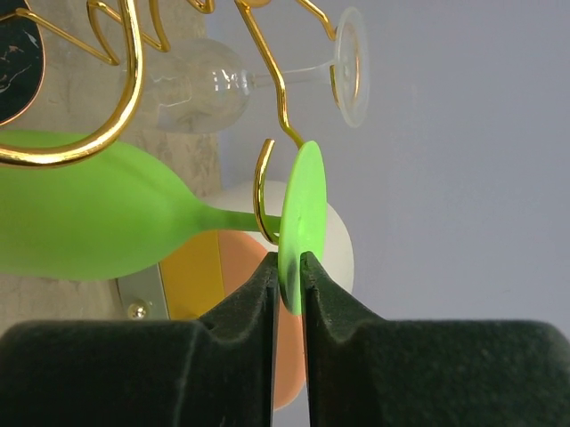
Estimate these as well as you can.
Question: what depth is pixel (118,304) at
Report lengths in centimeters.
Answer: Looks like 43.0cm.

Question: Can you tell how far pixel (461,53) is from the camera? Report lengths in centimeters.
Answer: Somewhere near 41.6cm.

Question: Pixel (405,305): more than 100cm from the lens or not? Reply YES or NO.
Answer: NO

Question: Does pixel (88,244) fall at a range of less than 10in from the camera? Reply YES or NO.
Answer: YES

